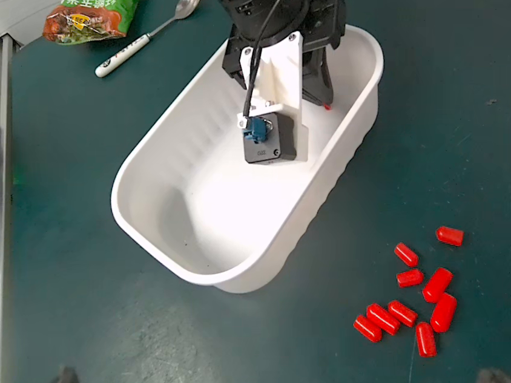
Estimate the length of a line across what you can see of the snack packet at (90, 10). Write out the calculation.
Physical size: about 12.7 cm
Edges: (48, 15), (137, 5)
Apparent size = sqrt((137 - 48)^2 + (15 - 5)^2) = 90 px
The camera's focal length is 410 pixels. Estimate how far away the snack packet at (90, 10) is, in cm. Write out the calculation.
Depth = focal length * physical size / apparent size = 410 * 12.7 / 90 = 57.9 cm
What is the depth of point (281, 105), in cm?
28.6
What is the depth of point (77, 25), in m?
0.58
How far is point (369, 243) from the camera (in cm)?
33.9
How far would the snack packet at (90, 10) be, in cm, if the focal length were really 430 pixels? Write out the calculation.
Depth = focal length * physical size / apparent size = 430 * 12.7 / 90 = 60.7 cm
